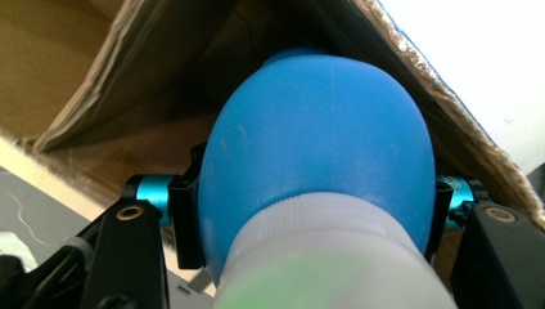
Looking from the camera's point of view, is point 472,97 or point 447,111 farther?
point 472,97

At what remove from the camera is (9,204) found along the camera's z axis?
1.112m

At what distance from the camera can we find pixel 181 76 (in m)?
0.202

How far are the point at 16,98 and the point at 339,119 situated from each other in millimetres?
109

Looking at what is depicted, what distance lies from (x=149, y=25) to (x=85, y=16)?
0.141 m

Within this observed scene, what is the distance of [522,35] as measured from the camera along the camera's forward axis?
0.221 meters

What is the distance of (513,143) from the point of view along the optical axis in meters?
0.254

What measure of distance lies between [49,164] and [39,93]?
3.9 cm

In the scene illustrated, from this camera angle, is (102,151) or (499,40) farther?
(499,40)

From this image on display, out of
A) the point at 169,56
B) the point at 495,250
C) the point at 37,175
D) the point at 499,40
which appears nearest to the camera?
the point at 495,250

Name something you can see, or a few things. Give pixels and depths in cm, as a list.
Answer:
- box (103, 71): 7.7 cm
- blue bulb (314, 128): 7.1 cm

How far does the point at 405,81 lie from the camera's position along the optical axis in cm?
7.2

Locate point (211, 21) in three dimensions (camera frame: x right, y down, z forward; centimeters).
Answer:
(-3.9, -8.5, 17.7)

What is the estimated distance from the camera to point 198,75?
0.234 metres

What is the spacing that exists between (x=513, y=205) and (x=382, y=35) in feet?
0.212

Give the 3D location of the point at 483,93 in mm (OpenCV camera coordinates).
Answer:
(181, -53, 238)

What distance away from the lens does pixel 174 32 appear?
11.9 cm

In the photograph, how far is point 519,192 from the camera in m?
0.089
